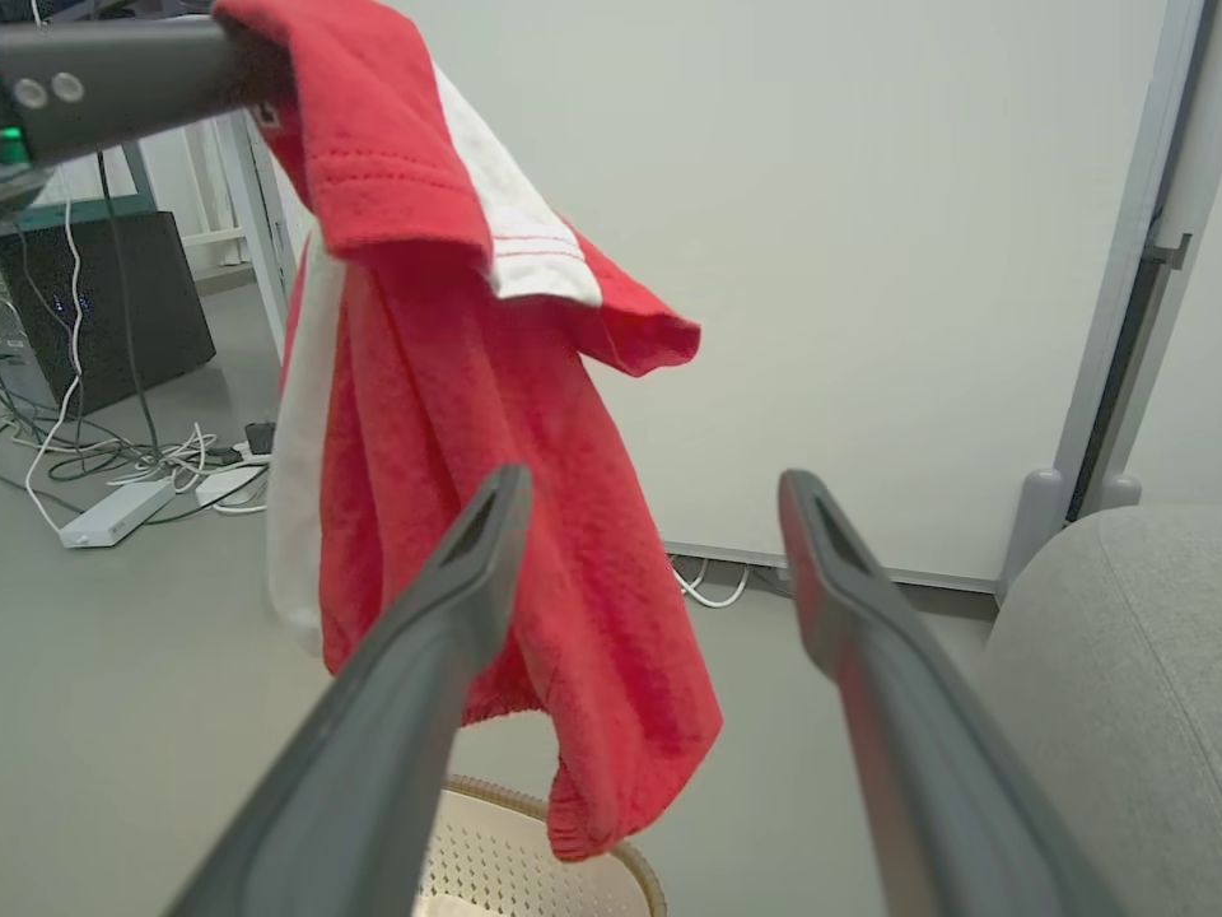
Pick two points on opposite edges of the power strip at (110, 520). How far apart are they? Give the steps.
Physical span ≈ 20.4 cm
Endpoints: (72, 547), (169, 479)
Apparent span = √((169 − 72)² + (547 − 479)²) = 118 px
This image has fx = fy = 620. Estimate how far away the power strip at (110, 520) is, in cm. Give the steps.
Distance from the camera = focal length × physical span / apparent span = 620 × 20.4 / 118 = 107.2 cm
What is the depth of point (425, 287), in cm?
13.3
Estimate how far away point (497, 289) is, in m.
0.130
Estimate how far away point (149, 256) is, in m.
1.767
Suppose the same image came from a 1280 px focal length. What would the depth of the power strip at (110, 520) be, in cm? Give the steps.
Distance from the camera = focal length × physical span / apparent span = 1280 × 20.4 / 118 = 221.3 cm
